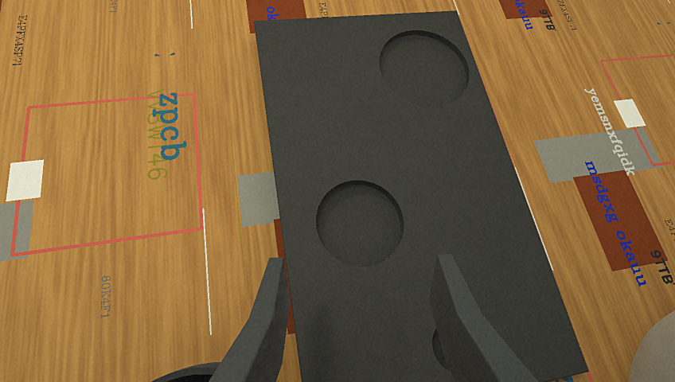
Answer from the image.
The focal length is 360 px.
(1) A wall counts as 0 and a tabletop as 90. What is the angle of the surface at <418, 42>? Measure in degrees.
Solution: 90
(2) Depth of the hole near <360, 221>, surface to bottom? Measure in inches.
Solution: 0.2
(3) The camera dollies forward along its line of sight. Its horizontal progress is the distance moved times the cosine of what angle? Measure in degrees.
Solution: 69
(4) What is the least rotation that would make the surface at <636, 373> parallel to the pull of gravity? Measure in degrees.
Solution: 23
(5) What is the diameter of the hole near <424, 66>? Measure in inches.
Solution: 2.2
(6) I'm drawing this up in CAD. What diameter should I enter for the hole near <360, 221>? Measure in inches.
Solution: 1.7
